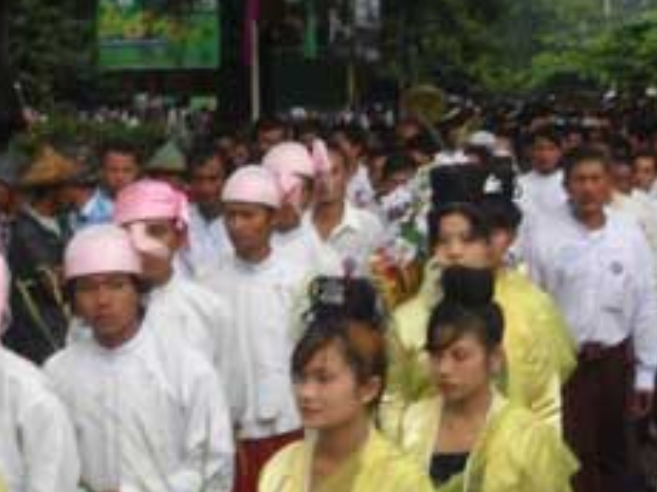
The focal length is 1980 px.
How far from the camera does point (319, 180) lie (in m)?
9.25

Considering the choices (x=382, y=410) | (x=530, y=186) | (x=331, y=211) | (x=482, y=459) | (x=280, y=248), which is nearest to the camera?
(x=482, y=459)

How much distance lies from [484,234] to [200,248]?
2.50 meters

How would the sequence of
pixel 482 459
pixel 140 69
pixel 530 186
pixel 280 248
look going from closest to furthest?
pixel 482 459
pixel 280 248
pixel 530 186
pixel 140 69

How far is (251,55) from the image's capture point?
52.5ft

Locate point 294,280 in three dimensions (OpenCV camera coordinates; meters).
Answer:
(-0.13, 0.13, 7.50)

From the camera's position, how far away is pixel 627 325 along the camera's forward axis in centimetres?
918

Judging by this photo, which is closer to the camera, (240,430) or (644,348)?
(240,430)

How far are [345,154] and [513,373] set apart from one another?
602 centimetres

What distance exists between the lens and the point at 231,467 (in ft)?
18.3

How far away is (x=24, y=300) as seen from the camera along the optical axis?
8.20m

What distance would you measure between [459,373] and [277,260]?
2.38 meters

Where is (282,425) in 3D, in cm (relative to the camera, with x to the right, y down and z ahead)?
(-17, 65, 721)

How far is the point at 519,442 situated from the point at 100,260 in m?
1.26

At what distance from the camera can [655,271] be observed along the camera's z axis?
10339 mm

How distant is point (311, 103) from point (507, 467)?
3197 cm

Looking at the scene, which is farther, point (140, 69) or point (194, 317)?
point (140, 69)

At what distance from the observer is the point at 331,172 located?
31.4ft

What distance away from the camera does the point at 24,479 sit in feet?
16.4

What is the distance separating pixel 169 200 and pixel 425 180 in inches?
131

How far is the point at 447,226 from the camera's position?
280 inches

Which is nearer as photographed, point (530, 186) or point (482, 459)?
point (482, 459)

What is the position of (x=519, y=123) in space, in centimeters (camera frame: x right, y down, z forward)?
(211, -135, 2202)
